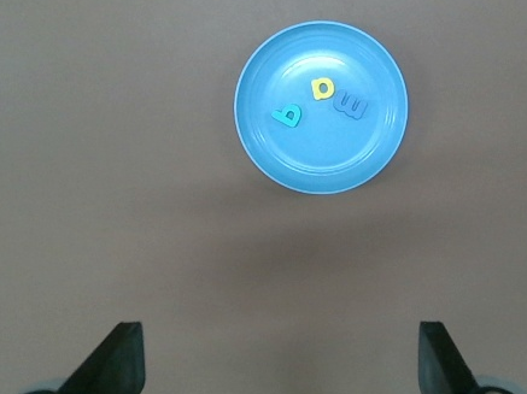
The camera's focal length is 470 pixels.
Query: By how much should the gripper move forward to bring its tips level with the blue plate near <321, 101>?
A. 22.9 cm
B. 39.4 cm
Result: B
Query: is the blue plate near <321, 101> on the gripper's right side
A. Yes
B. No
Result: A
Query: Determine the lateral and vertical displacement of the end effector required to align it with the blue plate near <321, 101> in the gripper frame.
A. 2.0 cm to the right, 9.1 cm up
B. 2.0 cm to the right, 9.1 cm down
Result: A
